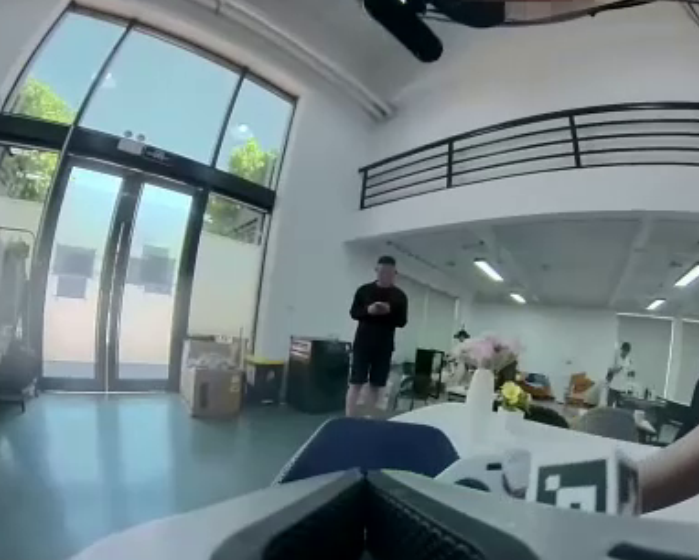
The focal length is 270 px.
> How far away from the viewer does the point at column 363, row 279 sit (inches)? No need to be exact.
170 inches.
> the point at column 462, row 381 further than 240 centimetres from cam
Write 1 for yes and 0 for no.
1
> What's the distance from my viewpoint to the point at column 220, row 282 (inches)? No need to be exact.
122 inches.
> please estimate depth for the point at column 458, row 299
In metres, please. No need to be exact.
6.38 metres.
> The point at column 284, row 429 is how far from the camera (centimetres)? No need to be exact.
218 centimetres.
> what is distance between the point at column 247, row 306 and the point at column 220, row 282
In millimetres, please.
444 millimetres.
